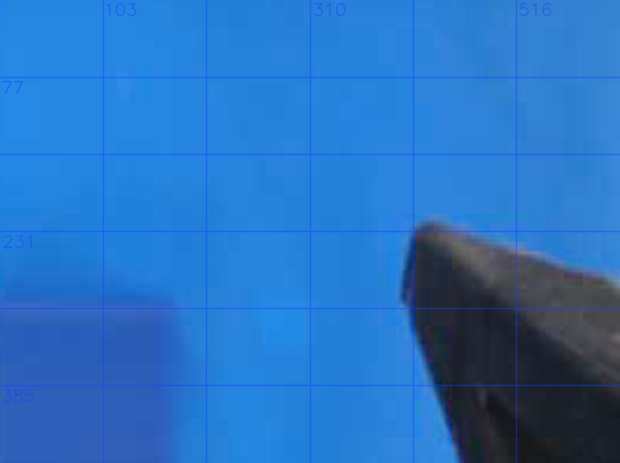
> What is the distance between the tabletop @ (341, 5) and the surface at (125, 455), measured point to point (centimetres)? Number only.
12.0
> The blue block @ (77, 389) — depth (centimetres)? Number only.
28.8
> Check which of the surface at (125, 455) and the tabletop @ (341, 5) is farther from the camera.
tabletop @ (341, 5)
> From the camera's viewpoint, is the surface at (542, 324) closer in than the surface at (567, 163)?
yes
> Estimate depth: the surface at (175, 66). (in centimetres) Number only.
33.9
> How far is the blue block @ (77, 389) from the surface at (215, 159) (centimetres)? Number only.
7.4
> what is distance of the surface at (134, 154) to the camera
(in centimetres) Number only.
33.6
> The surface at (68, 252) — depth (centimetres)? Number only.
33.2
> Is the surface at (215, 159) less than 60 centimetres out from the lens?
yes
